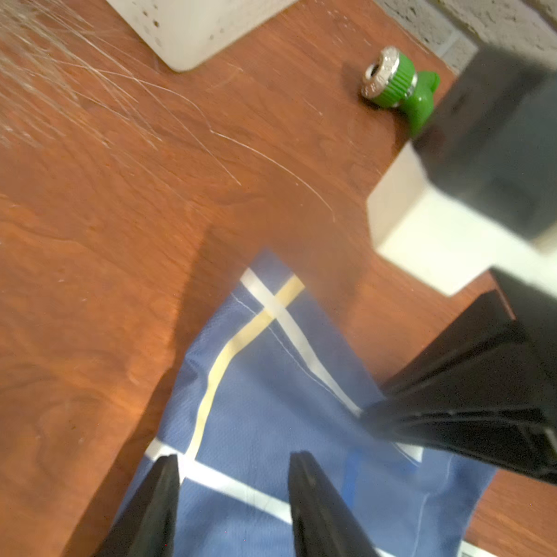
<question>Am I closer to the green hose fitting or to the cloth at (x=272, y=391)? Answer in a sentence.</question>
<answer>It's the cloth that's closer.</answer>
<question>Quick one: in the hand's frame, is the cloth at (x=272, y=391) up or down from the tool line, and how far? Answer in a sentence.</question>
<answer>Move the gripper 6.0 cm down.</answer>
